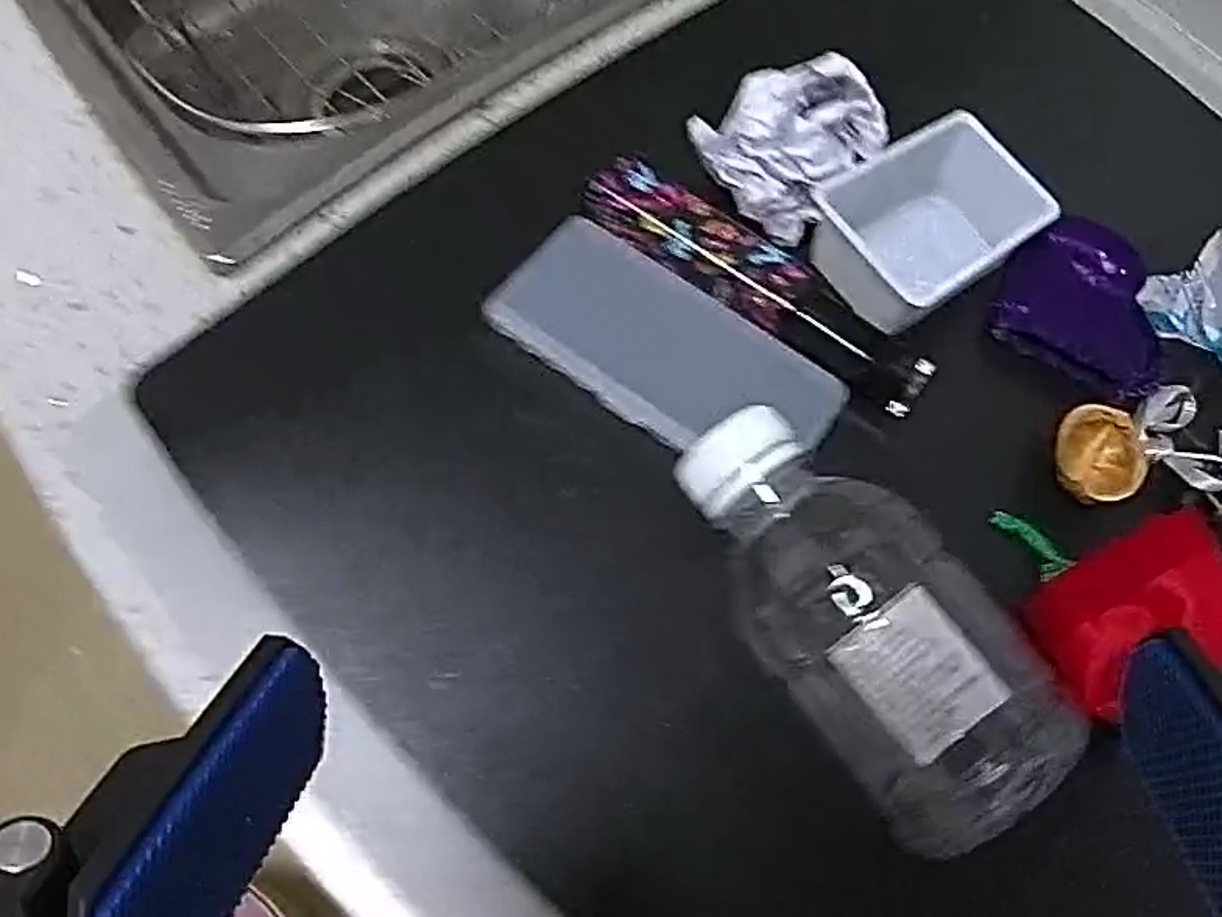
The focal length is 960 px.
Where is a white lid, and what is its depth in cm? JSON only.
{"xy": [745, 445], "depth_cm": 24.7}
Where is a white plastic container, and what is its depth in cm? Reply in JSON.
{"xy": [945, 206], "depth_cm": 35.4}
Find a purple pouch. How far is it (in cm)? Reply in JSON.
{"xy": [1066, 304], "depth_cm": 32.8}
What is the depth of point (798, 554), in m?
0.234
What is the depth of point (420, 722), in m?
0.240
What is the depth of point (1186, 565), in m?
0.244
